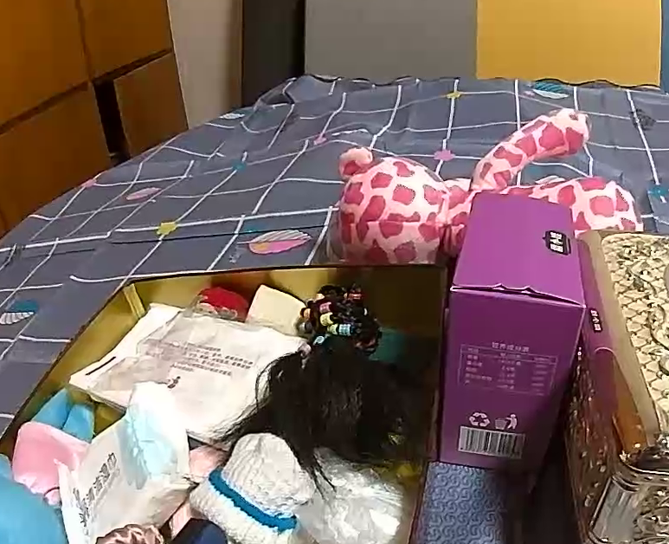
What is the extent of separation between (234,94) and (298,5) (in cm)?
39.8

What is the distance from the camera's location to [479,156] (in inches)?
27.12

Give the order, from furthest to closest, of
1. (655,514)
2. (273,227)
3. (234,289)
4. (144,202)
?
(144,202) > (273,227) > (234,289) > (655,514)

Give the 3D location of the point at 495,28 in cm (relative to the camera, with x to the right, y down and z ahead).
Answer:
(29.6, -50.8, 97.2)

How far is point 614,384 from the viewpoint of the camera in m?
0.184

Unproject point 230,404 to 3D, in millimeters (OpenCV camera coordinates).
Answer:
(-60, 72, 292)

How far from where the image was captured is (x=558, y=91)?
848 millimetres

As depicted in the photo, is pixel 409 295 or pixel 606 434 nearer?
pixel 606 434

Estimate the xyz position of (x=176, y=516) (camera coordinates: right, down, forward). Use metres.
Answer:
(-0.081, 0.112, 0.231)

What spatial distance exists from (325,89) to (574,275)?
37.50 inches

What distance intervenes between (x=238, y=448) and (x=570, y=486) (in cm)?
16.0

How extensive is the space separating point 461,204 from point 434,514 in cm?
21.6

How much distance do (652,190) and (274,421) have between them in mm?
634

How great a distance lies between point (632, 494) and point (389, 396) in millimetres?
119

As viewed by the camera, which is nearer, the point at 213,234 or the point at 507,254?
the point at 507,254

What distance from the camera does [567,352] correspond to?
21.5 cm

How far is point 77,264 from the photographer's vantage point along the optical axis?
62.0 cm

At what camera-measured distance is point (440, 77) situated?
3.414 feet

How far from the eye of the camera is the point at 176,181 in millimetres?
794

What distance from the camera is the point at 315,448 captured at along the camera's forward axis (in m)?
0.225

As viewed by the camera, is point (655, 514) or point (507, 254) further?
point (507, 254)

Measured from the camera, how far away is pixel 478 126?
768 mm

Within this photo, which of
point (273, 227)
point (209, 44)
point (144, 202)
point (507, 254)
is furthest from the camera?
point (209, 44)
